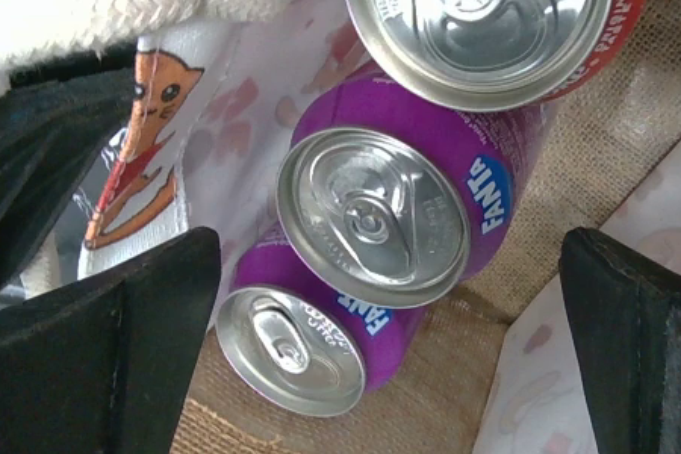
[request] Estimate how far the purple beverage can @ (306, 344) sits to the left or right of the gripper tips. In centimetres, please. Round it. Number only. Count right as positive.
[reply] -3
